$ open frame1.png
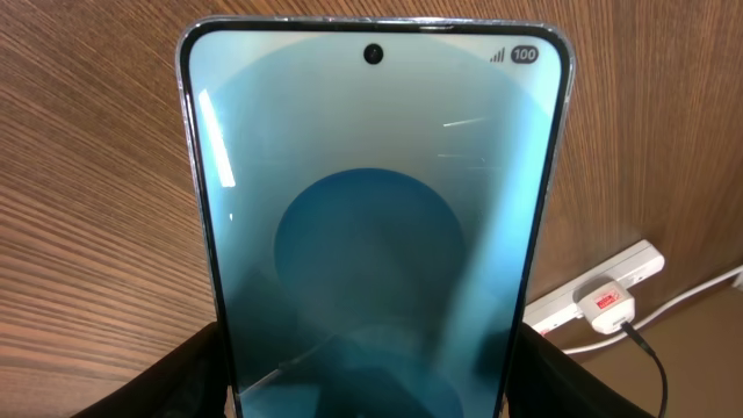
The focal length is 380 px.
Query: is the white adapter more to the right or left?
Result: right
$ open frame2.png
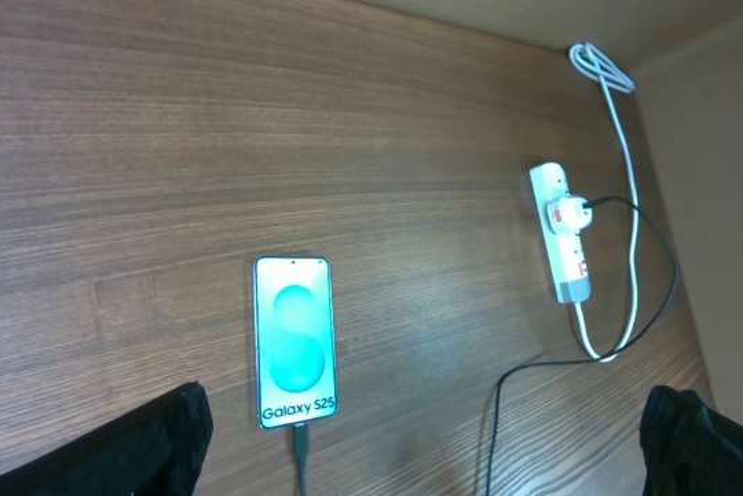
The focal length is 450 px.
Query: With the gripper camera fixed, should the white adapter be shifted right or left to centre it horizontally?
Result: left
